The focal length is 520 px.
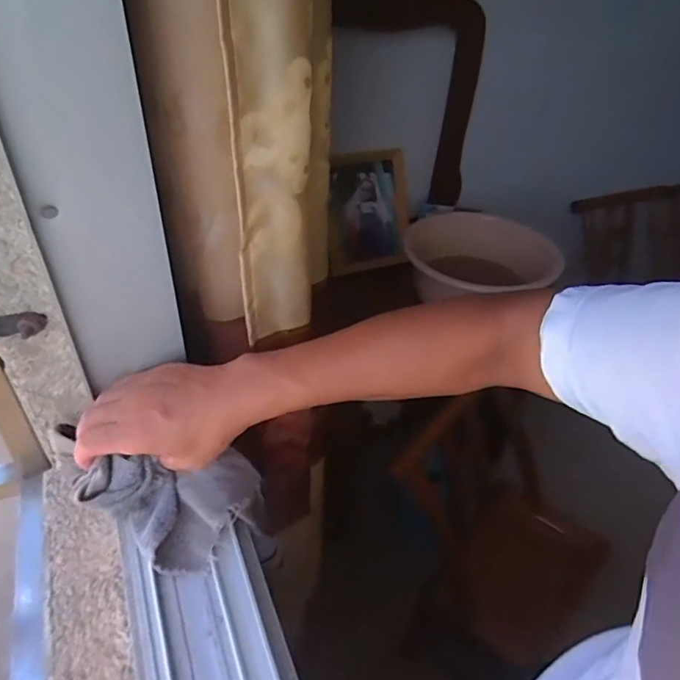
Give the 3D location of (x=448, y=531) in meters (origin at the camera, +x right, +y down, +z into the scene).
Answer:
(0.233, 0.412, 1.132)

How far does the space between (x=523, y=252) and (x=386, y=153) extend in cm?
41.7

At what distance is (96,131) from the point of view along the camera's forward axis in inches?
13.35

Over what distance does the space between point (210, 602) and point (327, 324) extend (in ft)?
3.327

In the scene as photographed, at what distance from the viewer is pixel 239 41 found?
0.386m

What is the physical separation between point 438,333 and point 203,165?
270mm

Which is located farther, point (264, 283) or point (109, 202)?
point (264, 283)

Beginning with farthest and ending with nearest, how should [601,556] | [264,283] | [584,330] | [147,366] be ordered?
[601,556] → [264,283] → [147,366] → [584,330]

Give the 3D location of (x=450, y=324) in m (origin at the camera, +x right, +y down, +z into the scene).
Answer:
(0.084, -0.012, 0.399)

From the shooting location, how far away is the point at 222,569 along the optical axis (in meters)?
0.421

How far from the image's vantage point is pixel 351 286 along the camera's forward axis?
1356 millimetres

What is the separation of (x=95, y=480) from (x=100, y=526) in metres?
0.070

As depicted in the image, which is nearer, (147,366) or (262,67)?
(262,67)

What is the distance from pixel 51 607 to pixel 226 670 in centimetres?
16.1

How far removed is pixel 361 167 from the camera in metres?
1.273

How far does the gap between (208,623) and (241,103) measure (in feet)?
1.316

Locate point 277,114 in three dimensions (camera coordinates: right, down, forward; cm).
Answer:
(-5.2, -18.7, 43.1)

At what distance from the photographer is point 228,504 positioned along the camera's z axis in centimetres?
44.0

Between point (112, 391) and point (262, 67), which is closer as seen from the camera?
point (262, 67)

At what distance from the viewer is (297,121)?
0.447 m

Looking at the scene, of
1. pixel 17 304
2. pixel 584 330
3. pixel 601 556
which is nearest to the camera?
pixel 584 330

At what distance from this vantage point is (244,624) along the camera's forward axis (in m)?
0.392

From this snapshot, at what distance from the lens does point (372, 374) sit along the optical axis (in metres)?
0.411
